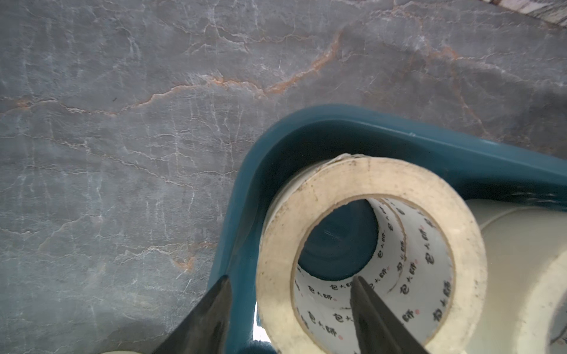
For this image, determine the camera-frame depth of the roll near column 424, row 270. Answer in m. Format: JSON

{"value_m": 0.111}

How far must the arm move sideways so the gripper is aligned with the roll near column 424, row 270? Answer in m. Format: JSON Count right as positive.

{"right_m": 0.076}

